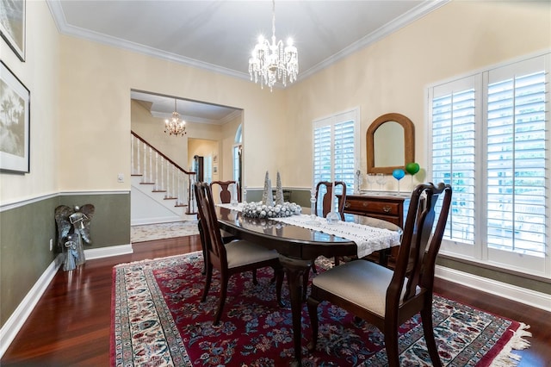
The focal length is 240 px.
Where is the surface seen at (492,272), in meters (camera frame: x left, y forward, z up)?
(-2.04, 2.28, -0.84)

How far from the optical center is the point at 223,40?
3467 mm

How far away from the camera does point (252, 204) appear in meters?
2.23

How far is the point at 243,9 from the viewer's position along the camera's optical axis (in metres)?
2.81

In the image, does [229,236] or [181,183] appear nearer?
[229,236]

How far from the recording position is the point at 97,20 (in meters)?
3.02

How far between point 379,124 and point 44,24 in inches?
155

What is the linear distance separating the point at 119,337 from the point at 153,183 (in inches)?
196

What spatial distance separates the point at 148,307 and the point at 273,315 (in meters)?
1.04

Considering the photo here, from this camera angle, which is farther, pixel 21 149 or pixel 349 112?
pixel 349 112

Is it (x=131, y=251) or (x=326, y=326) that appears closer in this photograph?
(x=326, y=326)

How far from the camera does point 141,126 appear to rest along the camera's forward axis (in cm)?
670

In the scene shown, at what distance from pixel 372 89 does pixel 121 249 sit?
4.24m

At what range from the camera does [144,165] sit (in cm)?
600

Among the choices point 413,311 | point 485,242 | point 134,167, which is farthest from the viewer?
point 134,167

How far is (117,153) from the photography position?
11.5 ft

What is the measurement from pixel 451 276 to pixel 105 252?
4308 millimetres

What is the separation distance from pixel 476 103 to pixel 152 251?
4351 mm

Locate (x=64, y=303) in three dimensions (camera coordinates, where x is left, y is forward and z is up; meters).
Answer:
(1.81, 2.07, -1.03)

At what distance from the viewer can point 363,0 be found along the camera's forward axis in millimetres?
2666

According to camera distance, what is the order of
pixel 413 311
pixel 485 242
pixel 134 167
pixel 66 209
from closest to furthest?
pixel 413 311
pixel 485 242
pixel 66 209
pixel 134 167

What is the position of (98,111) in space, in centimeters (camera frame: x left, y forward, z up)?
(245, 336, 100)

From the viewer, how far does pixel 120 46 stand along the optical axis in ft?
11.5
